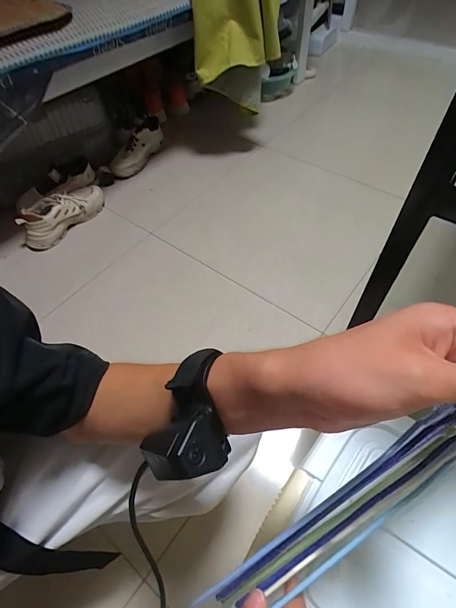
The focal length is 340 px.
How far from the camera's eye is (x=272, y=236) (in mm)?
1108

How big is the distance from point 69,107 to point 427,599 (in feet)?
4.427

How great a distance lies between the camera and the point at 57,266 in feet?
3.465

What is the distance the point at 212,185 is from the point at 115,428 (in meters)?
1.117

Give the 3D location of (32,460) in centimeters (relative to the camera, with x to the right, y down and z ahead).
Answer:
(-20.9, 16.8, 36.9)

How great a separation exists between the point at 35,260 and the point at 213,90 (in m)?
0.808

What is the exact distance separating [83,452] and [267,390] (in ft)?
0.898

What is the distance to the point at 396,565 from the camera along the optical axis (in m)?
0.341

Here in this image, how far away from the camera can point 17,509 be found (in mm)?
360

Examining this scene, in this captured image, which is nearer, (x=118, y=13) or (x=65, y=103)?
(x=118, y=13)

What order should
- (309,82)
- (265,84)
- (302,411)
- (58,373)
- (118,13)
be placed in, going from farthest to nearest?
1. (309,82)
2. (265,84)
3. (118,13)
4. (58,373)
5. (302,411)

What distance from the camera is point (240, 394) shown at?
215 millimetres

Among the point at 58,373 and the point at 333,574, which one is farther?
the point at 333,574

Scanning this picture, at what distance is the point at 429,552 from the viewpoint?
34.5 cm

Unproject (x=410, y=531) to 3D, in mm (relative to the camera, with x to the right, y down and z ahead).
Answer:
(187, 233, 353)

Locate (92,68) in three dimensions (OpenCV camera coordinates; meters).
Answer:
(-0.340, -0.593, 0.867)

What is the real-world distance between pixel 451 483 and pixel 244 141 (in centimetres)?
131.0

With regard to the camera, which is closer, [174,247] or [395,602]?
[395,602]

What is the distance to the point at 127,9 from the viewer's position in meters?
0.809

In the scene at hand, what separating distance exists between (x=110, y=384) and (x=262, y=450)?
0.414 meters

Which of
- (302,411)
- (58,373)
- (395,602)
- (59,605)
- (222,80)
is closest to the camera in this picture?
(302,411)

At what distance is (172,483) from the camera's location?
377mm

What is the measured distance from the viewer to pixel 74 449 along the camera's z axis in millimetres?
373
